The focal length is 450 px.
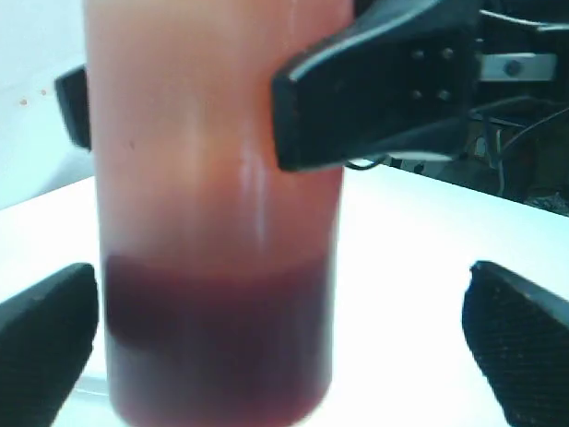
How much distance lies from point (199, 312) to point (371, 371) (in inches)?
11.41

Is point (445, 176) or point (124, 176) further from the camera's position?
point (445, 176)

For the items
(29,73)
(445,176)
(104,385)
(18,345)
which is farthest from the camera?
(445,176)

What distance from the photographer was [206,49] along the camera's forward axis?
8.3 centimetres

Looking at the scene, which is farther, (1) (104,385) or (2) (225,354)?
(1) (104,385)

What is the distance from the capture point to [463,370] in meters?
0.37

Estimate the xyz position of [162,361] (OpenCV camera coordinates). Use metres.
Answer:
(-0.027, 0.033, 0.103)

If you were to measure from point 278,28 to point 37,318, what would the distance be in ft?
0.23

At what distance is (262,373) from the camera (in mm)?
106

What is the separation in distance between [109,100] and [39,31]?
1.553 feet

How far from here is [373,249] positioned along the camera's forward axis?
0.51m

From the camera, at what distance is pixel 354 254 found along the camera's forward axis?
50.0 centimetres

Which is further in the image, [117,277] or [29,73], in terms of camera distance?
[29,73]

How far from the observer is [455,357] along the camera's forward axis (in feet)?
1.25

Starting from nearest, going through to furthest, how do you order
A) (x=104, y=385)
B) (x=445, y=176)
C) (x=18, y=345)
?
1. (x=18, y=345)
2. (x=104, y=385)
3. (x=445, y=176)

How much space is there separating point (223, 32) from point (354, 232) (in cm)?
47.2

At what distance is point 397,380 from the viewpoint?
1.162ft

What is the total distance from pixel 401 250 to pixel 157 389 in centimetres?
44.6

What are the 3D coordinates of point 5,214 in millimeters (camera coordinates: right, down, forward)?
(-314, 1, 513)

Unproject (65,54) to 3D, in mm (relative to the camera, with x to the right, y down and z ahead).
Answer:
(-249, -180, 510)

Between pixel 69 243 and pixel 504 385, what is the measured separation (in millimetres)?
456

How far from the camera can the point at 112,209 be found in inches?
3.86

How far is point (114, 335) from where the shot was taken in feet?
0.35
